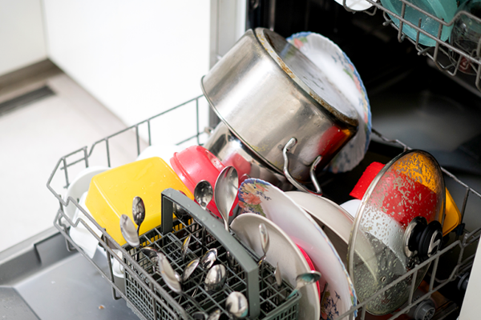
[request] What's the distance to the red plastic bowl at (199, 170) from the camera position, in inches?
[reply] 45.8
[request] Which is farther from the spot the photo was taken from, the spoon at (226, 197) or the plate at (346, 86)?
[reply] plate
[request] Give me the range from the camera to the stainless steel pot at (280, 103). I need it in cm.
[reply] 114.8
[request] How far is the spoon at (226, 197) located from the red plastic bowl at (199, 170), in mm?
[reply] 85
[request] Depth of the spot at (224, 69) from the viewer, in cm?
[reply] 120.8
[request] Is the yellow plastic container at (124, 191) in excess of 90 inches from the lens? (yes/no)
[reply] no
